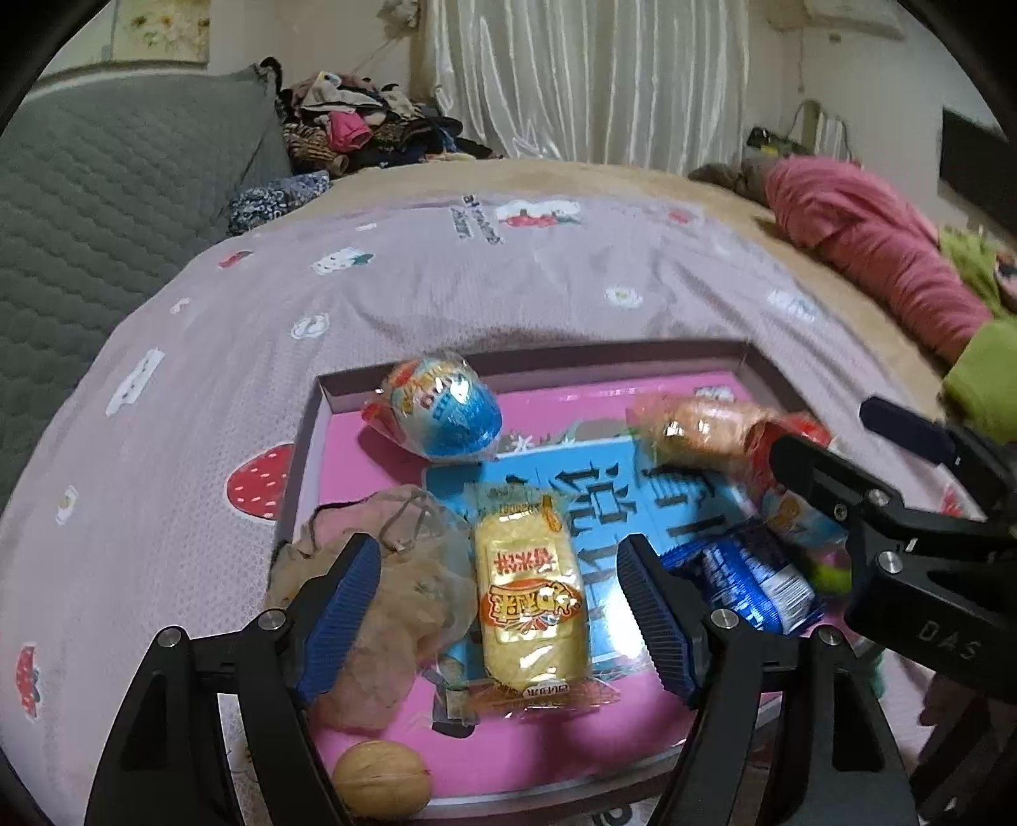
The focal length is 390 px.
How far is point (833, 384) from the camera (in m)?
0.255
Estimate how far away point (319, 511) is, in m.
0.143
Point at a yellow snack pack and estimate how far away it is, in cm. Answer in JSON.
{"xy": [531, 590], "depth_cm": 13.5}
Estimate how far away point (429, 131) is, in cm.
126.3
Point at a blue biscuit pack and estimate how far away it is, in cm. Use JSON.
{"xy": [756, 585], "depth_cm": 13.0}
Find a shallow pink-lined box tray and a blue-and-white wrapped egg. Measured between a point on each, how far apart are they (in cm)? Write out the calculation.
Shallow pink-lined box tray: at (305, 458), depth ~ 18.6 cm
Blue-and-white wrapped egg: at (445, 410), depth ~ 17.7 cm
Offset across the image ~ 8.0 cm
Depth offset = 18.6 - 17.7 = 0.9 cm
Distance = sqrt(offset across the image**2 + depth offset**2) = sqrt(8.0**2 + 0.9**2) = 8.1 cm
